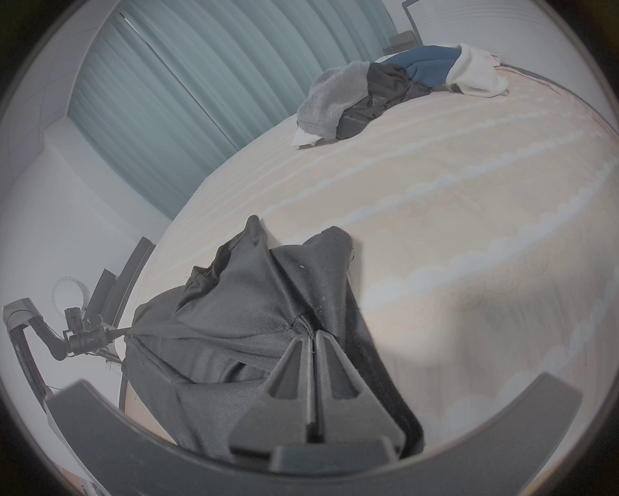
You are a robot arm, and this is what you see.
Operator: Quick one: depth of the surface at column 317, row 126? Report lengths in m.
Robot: 0.255 m
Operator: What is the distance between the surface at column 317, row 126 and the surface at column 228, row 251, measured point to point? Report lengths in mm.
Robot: 256 mm
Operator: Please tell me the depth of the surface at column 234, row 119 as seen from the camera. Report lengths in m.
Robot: 1.148 m
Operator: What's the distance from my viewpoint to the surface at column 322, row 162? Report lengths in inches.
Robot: 9.8 in
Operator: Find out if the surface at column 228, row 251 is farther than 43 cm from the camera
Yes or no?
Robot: No
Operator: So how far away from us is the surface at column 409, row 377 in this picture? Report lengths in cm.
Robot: 6.6 cm
